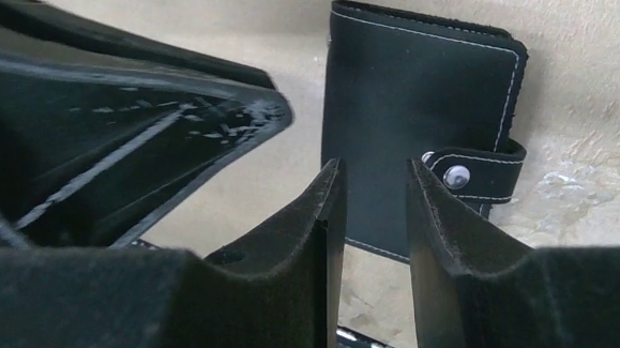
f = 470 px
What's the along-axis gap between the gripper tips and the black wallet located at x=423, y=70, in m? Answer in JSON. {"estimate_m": 0.039}
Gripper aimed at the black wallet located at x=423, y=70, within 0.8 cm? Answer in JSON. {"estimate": false}
